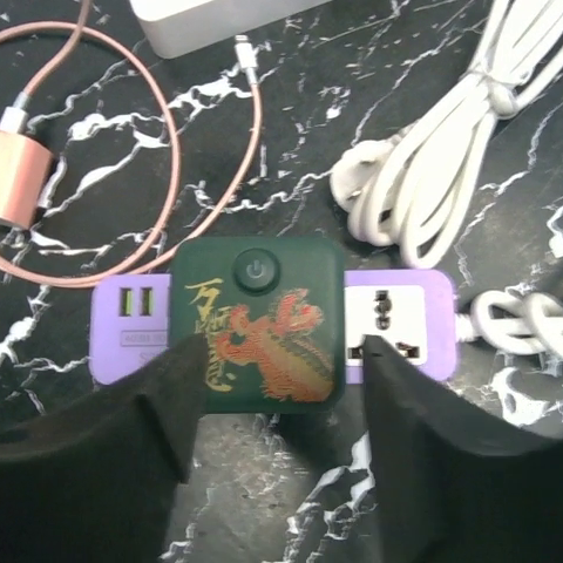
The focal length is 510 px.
(1) If the white power strip were moved to the opposite side of the gripper, would it then be to the left of the gripper from the camera's view?
Solution: no
(2) Would the white power strip be in the half of this photo touching the neighbouring image if the neighbour went on the right?
Solution: no
(3) Compared with the dark green adapter, does the white power strip have more room between it and the photo's bottom edge?
Solution: yes
